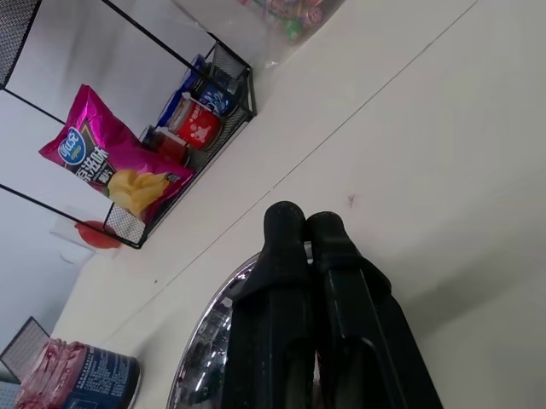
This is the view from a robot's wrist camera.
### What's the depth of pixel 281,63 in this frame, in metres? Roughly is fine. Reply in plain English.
From the lens, pixel 281,63 is about 0.46 metres away.

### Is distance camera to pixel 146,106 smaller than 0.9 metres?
yes

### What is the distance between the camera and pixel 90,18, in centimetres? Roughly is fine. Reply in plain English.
From where the picture was taken, pixel 90,18 is about 55 centimetres away.

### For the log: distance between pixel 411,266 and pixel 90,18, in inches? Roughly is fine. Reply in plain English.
Going straight from pixel 411,266 to pixel 90,18 covers 25 inches.

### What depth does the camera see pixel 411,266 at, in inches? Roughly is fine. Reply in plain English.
The camera sees pixel 411,266 at a depth of 6 inches.

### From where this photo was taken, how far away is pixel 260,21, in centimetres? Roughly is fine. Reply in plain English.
From where the picture was taken, pixel 260,21 is about 43 centimetres away.

